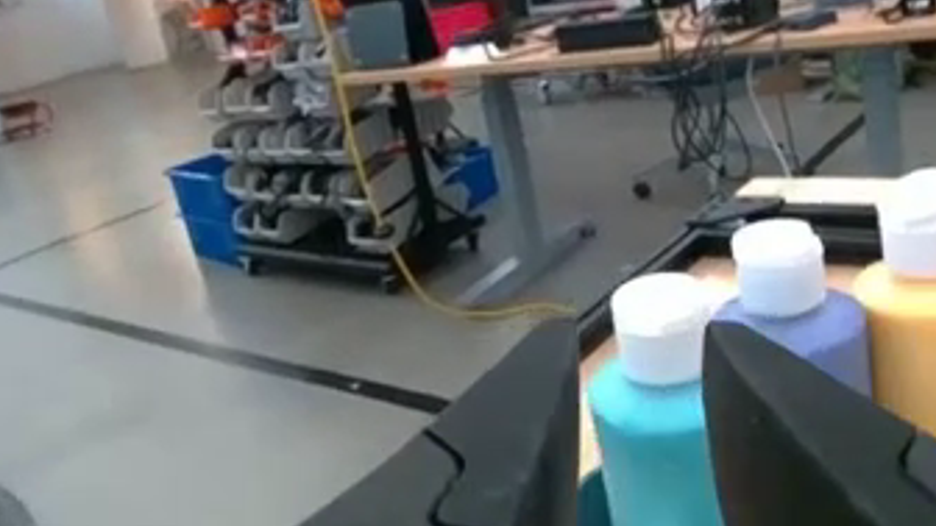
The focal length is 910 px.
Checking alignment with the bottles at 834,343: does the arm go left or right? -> The lateral correction needed for the bottles at 834,343 is to the right.
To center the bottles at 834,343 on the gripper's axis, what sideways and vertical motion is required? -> To line the gripper up with the bottles at 834,343 in its own frame, it should move 0.070 metres right and 0.073 metres down.
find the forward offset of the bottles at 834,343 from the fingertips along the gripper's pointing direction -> Along where the gripper points, the separation between its tips and the bottles at 834,343 is 0.142 metres.
